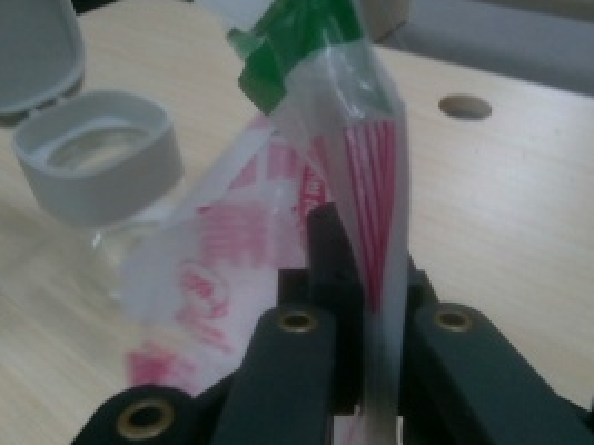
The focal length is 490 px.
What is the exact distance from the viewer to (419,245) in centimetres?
32.6

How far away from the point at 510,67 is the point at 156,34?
1.543 meters

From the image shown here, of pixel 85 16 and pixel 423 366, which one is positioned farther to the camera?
pixel 85 16

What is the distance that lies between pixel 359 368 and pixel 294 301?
15 mm

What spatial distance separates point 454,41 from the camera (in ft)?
6.404

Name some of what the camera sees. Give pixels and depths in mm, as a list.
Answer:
- jar [96, 167]: 233 mm

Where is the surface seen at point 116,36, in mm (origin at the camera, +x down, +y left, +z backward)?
(-239, 231, -613)

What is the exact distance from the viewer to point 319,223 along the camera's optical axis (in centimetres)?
10.1

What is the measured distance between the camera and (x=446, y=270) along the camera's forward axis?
0.309m

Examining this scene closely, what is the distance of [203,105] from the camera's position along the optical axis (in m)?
0.479

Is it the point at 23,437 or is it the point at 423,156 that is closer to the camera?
the point at 23,437

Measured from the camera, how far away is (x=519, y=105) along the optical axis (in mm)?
455

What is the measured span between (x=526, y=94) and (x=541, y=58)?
1592 mm

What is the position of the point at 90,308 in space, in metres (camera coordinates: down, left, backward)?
(0.052, 0.127, -0.298)

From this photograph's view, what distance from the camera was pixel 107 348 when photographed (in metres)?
0.277

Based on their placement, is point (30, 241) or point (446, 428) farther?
point (30, 241)

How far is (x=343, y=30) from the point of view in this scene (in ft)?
0.287

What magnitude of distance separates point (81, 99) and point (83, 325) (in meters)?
0.133
